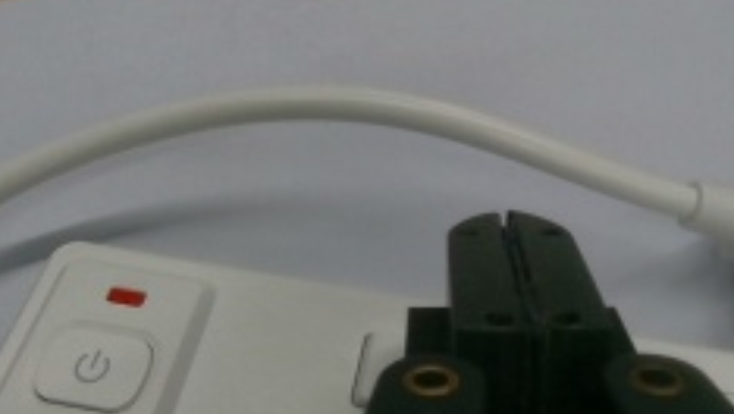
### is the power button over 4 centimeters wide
nope

